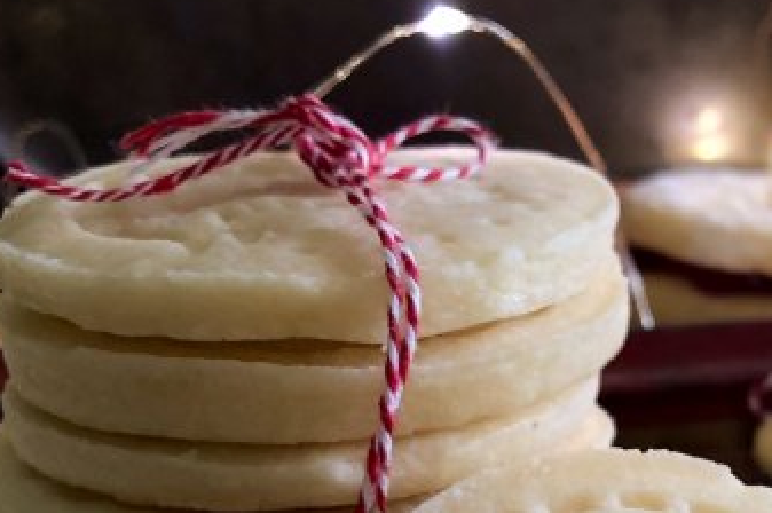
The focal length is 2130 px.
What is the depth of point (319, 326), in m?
0.224
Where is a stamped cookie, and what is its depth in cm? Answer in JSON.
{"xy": [308, 374], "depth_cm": 22.5}
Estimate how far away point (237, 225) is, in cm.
23.6
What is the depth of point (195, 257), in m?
0.226
